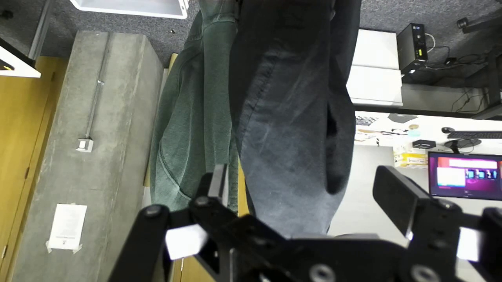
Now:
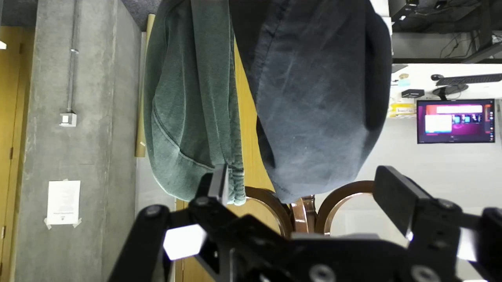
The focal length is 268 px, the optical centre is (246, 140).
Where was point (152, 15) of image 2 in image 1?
[175, 55]
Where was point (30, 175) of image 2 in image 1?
[40, 196]
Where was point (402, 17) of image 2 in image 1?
[412, 71]
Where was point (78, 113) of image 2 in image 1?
[95, 140]
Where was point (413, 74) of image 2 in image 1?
[423, 126]
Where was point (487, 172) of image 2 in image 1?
out of view
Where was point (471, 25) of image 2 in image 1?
[479, 82]
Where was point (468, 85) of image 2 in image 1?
[481, 140]
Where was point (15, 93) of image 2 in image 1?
[41, 116]
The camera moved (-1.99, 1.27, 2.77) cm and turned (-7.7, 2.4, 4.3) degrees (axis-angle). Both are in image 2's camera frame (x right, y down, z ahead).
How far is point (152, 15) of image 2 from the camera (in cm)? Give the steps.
Same point in image 1: (175, 55)
Lens distortion: small
Without the rotation = (175, 55) rotated by (7.7, -2.4, -4.3) degrees = (151, 18)
Parallax in y = 18 - 15 = 3 px, too small to triangulate
Estimated depth ≈ 231.4 cm
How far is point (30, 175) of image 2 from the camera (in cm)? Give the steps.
Same point in image 1: (40, 196)
Lens distortion: small
Without the rotation = (40, 196) rotated by (7.7, -2.4, -4.3) degrees = (30, 176)
Parallax in y = 176 - 175 = 1 px, too small to triangulate
Estimated depth ≈ 188.3 cm
